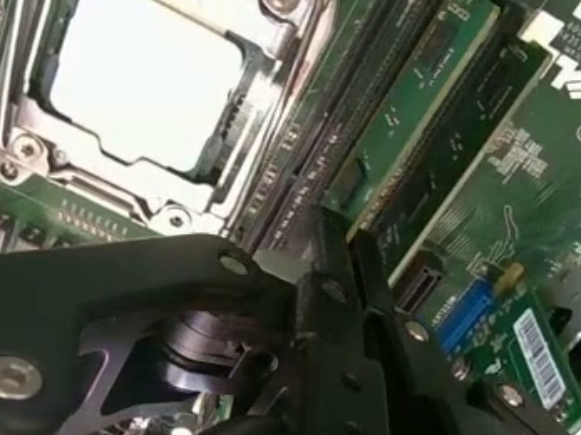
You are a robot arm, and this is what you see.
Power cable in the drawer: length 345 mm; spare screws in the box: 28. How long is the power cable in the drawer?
345 mm
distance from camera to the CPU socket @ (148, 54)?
The depth at the CPU socket @ (148, 54) is 173 mm.
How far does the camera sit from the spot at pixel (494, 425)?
In this image, the depth of the spot at pixel (494, 425) is roughly 101 mm.
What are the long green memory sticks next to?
They are next to the metal-framed processor socket on the circuit board.
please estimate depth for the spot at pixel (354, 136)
The distance between the lens and the spot at pixel (354, 136) is 183 mm.
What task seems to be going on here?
Handling computer memory modules
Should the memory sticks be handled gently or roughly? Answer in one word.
Gently
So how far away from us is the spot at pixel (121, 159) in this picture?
Measured from the camera, the spot at pixel (121, 159) is 188 mm away.
